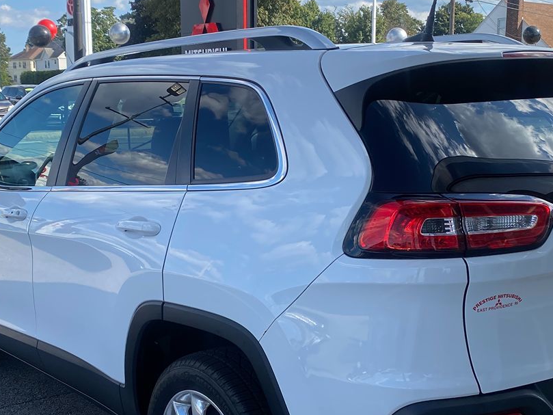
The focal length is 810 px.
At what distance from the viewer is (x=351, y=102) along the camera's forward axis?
2.41 metres

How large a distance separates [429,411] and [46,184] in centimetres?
231

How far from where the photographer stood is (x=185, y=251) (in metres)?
2.75

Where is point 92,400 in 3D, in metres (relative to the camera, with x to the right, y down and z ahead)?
(-0.79, 0.83, 3.47)

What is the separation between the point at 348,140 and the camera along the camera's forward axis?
2.36 metres

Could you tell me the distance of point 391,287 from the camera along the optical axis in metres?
2.13

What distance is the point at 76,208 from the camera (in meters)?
3.43

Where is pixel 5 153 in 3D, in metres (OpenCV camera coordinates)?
(-1.41, -0.28, 4.28)

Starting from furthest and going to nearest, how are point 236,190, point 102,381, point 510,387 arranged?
point 102,381, point 236,190, point 510,387

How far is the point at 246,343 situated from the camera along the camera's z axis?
247 centimetres

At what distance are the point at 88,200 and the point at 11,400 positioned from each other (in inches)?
69.9

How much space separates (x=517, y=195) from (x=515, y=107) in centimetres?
43

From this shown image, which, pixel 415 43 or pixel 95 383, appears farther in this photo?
pixel 95 383

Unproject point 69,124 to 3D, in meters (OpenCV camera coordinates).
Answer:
(-0.95, -0.38, 3.78)

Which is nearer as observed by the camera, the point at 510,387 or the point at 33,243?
the point at 510,387

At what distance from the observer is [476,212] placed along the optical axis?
2159 mm

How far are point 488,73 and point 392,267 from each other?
29.6 inches

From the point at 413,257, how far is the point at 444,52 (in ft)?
2.40

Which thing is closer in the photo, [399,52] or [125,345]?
[399,52]

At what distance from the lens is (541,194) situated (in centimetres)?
228

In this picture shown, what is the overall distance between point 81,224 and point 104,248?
23cm

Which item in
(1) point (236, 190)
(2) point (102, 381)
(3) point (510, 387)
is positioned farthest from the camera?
(2) point (102, 381)

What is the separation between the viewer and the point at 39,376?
4.97 metres
